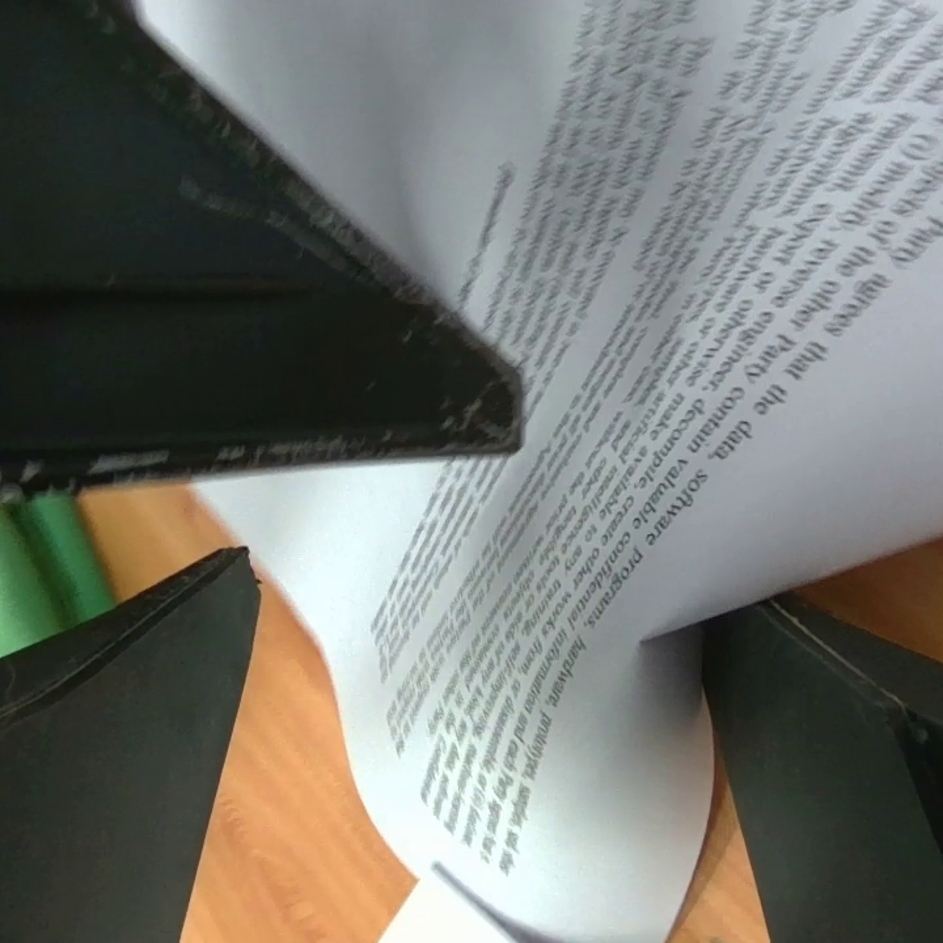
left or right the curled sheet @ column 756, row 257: right
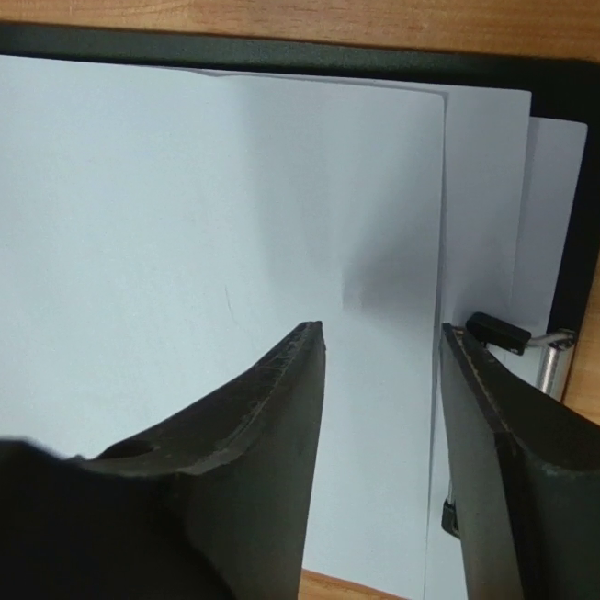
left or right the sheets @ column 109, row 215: left
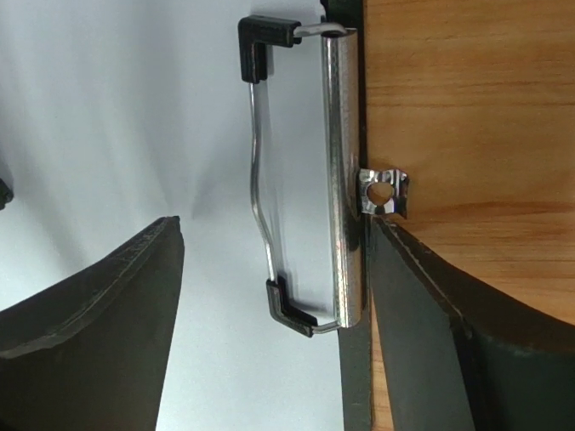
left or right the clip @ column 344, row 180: right
